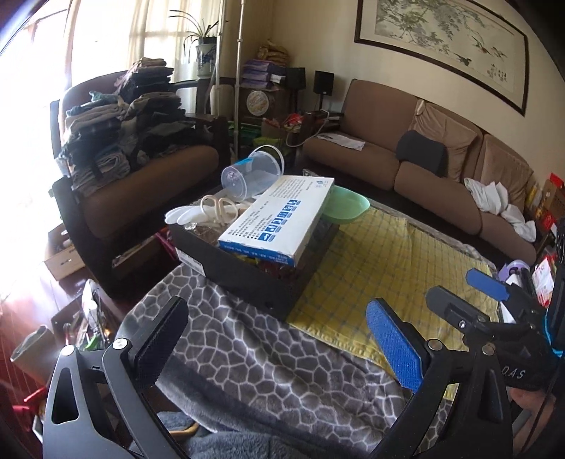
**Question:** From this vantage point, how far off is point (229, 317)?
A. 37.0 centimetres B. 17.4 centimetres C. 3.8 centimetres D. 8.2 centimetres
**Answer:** A

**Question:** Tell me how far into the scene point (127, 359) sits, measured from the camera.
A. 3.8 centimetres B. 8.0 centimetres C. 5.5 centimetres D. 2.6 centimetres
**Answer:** C

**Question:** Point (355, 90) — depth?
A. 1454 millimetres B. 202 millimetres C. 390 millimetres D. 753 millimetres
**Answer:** A

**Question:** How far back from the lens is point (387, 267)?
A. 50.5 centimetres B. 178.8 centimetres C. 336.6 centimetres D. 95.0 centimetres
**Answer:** A

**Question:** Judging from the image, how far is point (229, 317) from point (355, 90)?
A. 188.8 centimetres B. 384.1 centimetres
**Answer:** A

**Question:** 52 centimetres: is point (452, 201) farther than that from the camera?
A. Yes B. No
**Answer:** A

